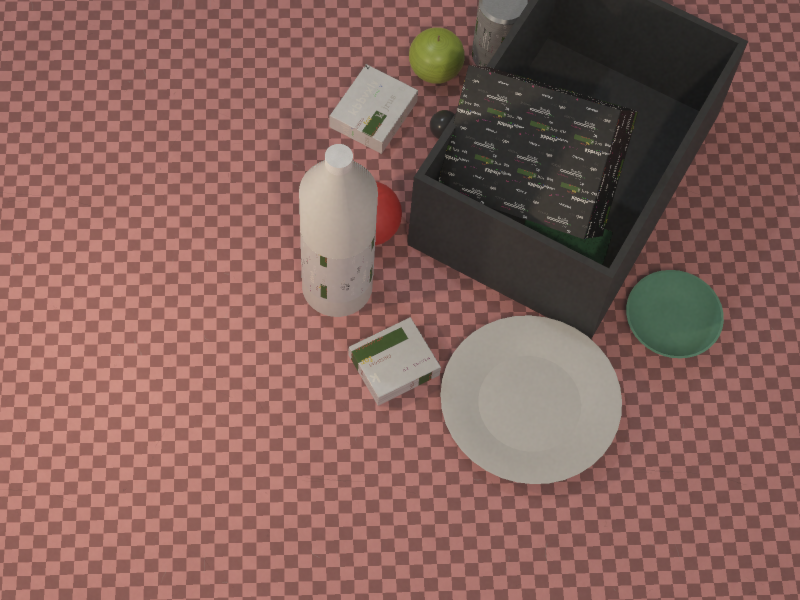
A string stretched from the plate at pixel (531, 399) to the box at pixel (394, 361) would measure 17 cm.
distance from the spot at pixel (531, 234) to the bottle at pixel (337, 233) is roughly 23 cm
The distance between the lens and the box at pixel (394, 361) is 194 cm.
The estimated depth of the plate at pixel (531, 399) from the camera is 195 cm.
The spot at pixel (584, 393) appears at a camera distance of 195 cm.
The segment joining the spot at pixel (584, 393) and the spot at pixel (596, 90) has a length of 44 cm.
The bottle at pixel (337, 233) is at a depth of 179 cm.
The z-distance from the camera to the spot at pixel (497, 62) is 196 cm.
